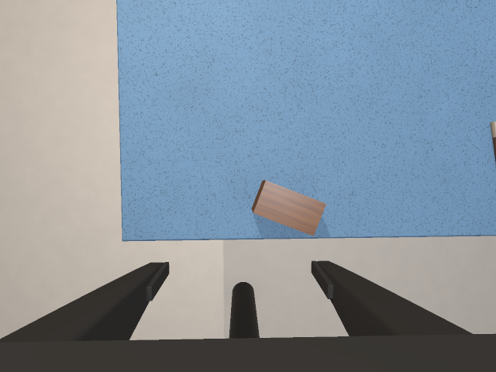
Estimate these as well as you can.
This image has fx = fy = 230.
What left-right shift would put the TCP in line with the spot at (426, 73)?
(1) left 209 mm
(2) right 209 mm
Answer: 2
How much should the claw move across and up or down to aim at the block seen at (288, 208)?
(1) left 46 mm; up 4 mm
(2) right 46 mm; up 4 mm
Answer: 2
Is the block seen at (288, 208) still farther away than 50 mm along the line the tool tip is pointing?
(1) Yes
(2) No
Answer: 1
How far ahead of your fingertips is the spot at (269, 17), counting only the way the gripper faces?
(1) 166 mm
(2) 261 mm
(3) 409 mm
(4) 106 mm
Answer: 1
